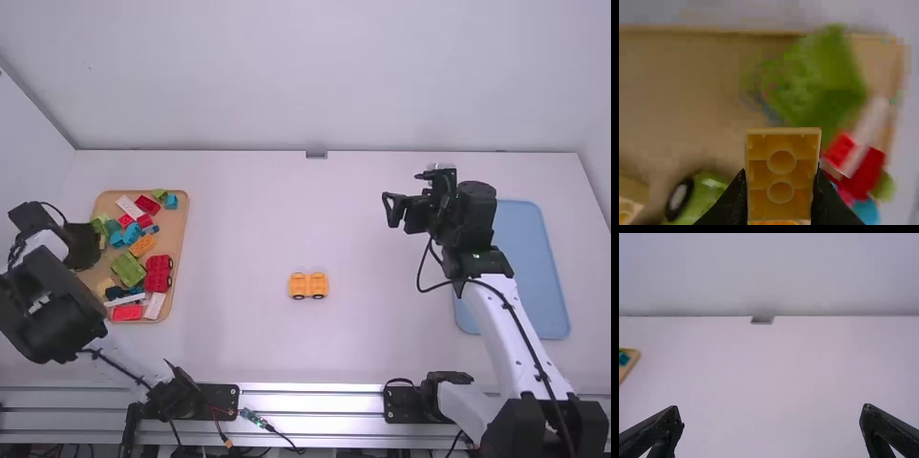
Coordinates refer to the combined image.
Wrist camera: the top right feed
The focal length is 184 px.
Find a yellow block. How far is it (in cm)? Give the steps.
Location: (780, 174)
Endpoints: (746, 176), (814, 176)
Apparent span = 814 - 746 = 68 px
Real span ~ 3.0 cm
Distance from the camera = focal length * real span / apparent span = 184 * 3.0 / 68 = 8.1 cm
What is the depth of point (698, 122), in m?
0.130
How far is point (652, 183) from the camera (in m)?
0.127
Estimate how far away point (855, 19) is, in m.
0.162
